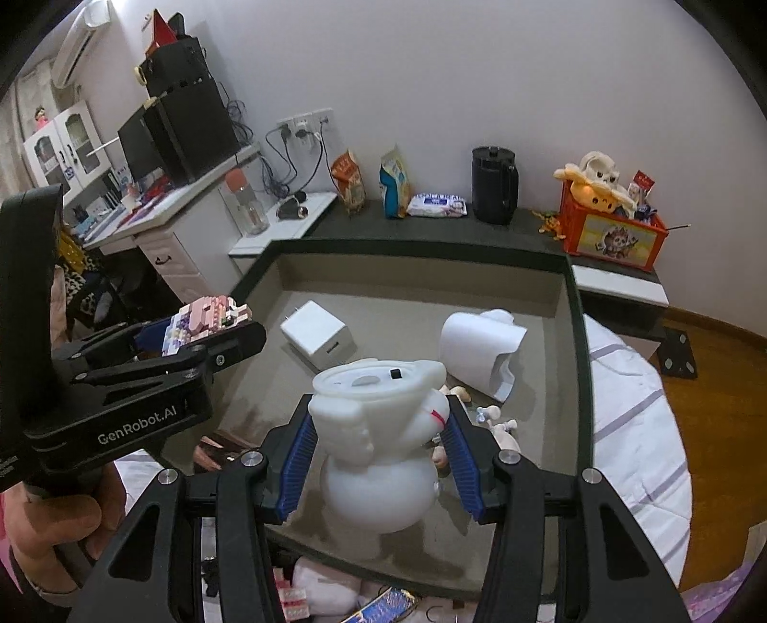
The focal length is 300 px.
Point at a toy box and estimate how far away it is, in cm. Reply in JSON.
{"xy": [608, 236], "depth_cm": 61.4}
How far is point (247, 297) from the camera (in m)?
0.264
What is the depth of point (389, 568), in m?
0.137
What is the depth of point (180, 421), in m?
0.089
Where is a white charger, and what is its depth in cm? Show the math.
Pixel: (312, 329)
Edges: (302, 354), (337, 318)
Span in pixels = √((337 − 302)² + (354 − 318)²) = 50 px
Actual span ≈ 4.1 cm
Depth = focal length × actual span ÷ span in pixels = 300 × 4.1 ÷ 50 = 24.6 cm
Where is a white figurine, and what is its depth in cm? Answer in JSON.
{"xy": [374, 411], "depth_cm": 8.3}
